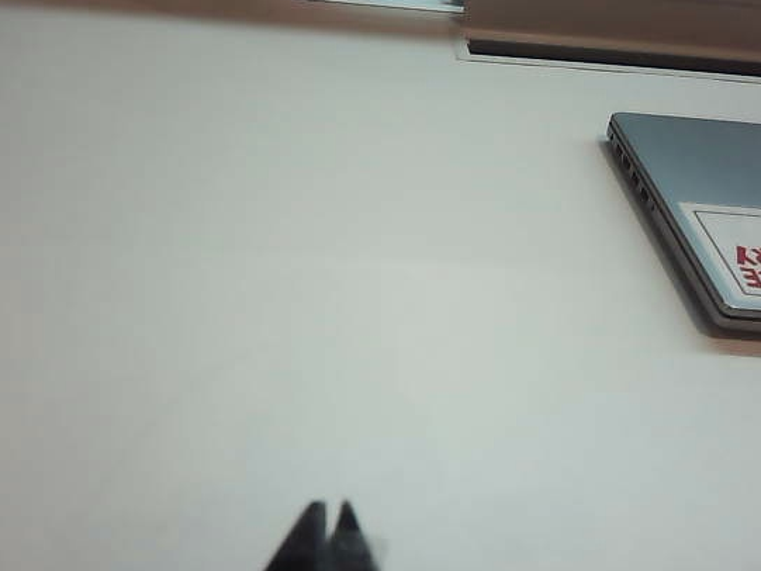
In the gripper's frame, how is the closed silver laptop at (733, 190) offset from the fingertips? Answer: 21.8 cm right; 7.1 cm down; 31.1 cm forward
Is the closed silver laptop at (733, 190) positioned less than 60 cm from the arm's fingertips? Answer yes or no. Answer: yes
